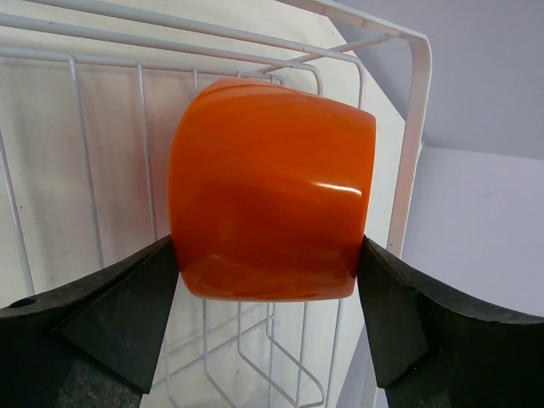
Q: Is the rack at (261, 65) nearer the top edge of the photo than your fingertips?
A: yes
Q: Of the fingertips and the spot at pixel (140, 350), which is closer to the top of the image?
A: the fingertips
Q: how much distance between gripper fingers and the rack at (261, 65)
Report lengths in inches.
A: 5.8 in
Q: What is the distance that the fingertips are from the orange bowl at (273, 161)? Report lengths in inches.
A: 1.8 in
